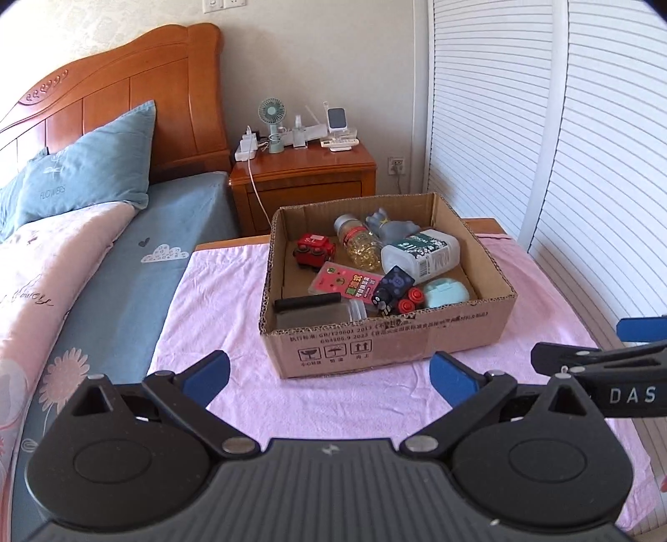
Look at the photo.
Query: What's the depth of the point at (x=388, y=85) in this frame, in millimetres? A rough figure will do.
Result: Around 1123 millimeters.
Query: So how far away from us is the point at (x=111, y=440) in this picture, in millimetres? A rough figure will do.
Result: The point at (x=111, y=440) sits about 51 millimeters away.
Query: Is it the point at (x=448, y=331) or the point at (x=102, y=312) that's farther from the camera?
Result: The point at (x=102, y=312) lies farther out.
